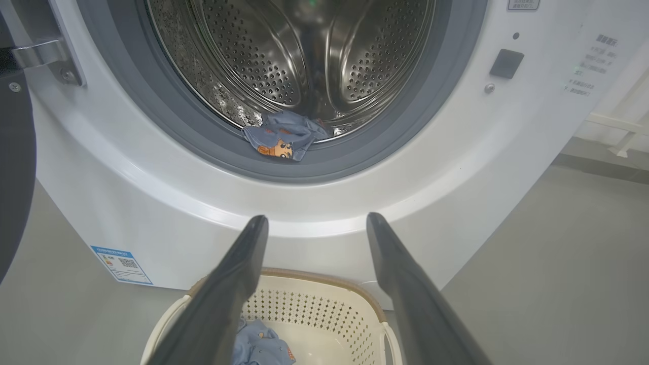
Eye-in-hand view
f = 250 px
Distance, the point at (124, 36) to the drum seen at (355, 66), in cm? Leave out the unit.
45.0
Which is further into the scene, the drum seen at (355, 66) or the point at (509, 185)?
drum seen at (355, 66)
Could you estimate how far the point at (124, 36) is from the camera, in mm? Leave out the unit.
215
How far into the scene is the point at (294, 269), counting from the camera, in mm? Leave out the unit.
387
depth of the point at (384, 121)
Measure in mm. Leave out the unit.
266
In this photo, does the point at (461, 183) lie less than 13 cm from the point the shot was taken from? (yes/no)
no
